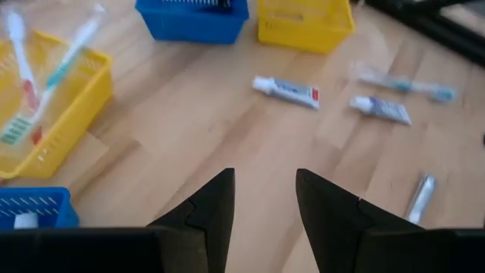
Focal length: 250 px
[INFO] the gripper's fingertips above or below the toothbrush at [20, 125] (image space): below
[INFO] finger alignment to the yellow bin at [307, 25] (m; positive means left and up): [-0.08, +0.09]
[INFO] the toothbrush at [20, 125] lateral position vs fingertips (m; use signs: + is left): +0.23
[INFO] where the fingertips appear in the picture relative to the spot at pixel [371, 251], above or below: above
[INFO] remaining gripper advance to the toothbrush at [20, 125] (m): 0.13
